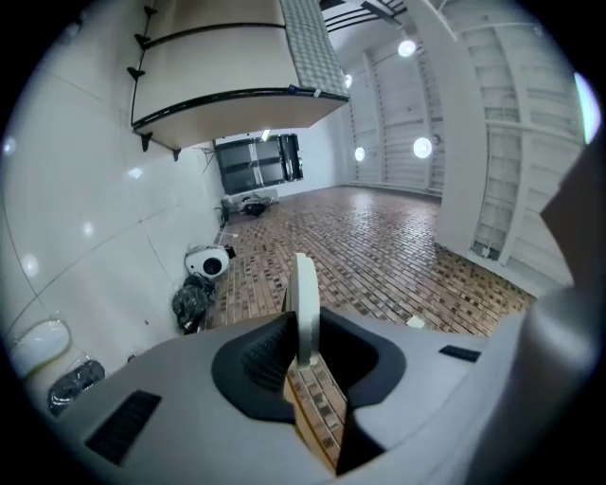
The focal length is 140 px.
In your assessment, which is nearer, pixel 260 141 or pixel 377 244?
pixel 377 244

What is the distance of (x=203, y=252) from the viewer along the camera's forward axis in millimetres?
1205

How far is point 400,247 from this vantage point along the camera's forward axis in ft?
4.541

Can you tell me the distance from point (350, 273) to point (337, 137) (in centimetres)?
676.9

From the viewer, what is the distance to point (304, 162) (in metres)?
5.655

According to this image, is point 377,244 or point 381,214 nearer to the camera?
point 377,244

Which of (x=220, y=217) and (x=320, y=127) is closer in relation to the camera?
(x=220, y=217)

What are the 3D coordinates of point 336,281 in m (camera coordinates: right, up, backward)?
(0.260, -0.345, -1.126)

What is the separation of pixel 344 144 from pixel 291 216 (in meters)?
5.411

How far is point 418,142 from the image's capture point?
8.745ft

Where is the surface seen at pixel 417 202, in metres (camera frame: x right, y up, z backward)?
(2.632, 0.879, -2.790)

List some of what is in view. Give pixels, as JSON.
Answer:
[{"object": "slipper", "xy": [306, 290]}]

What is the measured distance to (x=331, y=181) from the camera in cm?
637.1

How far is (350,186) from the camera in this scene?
585.8 centimetres

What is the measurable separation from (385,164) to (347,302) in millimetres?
6065

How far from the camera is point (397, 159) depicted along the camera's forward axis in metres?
4.355

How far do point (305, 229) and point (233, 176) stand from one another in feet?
14.887

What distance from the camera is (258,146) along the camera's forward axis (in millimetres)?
4817
